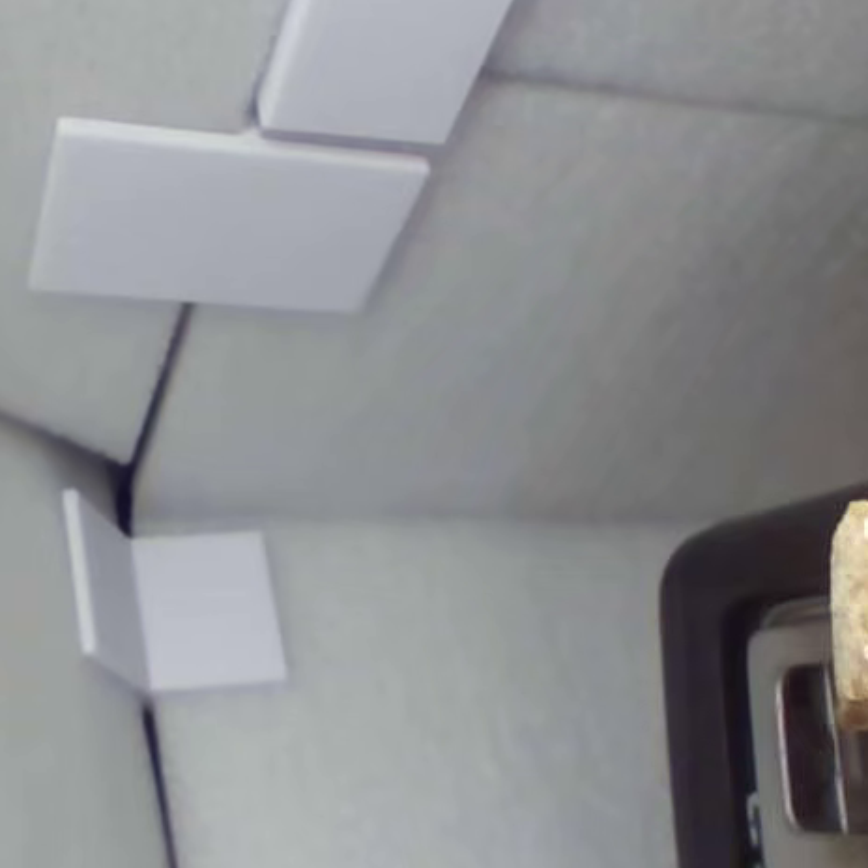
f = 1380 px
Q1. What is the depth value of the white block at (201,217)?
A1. About 48.3 cm

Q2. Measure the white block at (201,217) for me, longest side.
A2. About 12.9 cm

